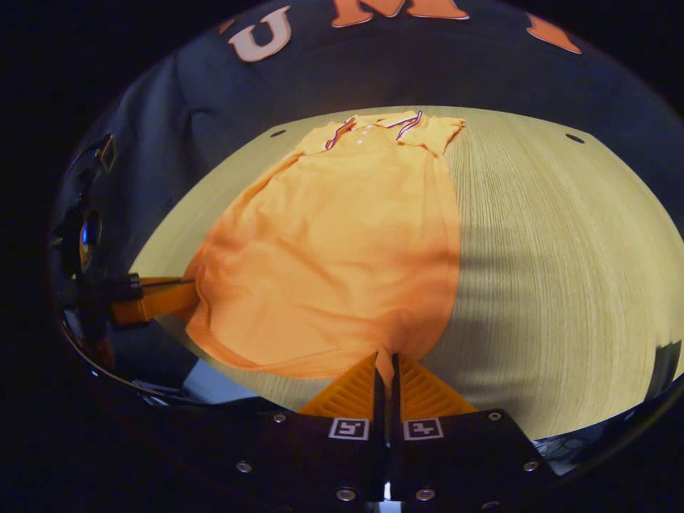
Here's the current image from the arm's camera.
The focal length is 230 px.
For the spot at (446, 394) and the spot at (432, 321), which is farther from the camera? The spot at (432, 321).
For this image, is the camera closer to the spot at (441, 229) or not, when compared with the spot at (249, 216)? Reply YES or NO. YES.
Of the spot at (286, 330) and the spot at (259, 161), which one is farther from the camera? The spot at (259, 161).
